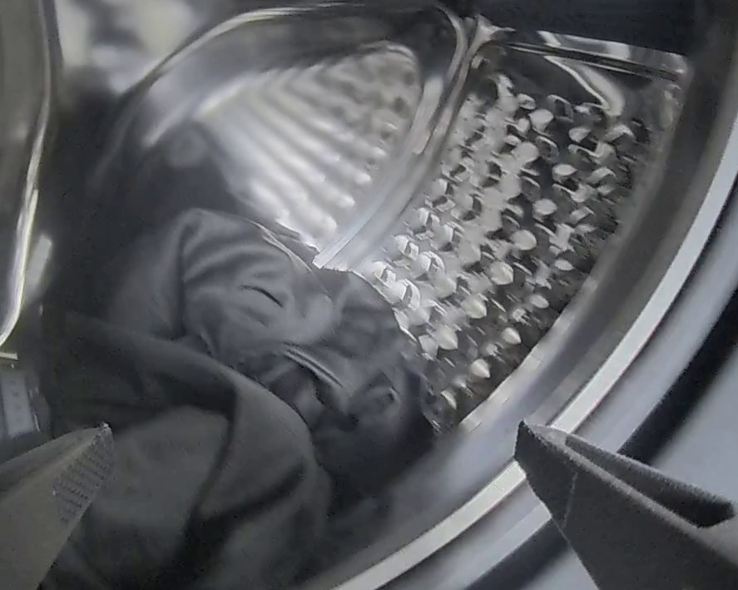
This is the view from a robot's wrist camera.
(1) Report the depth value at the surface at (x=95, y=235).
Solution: Roughly 22.0 centimetres.
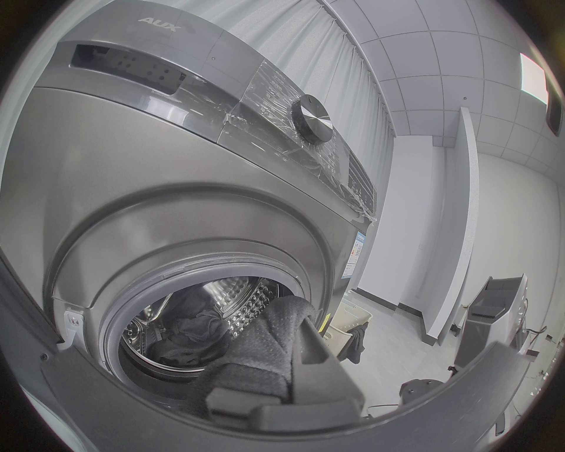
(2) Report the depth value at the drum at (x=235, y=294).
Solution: Roughly 52.2 centimetres.
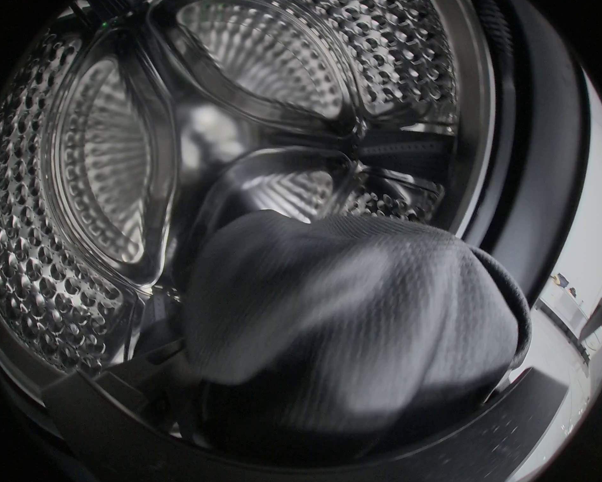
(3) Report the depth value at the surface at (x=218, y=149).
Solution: Roughly 15.9 centimetres.
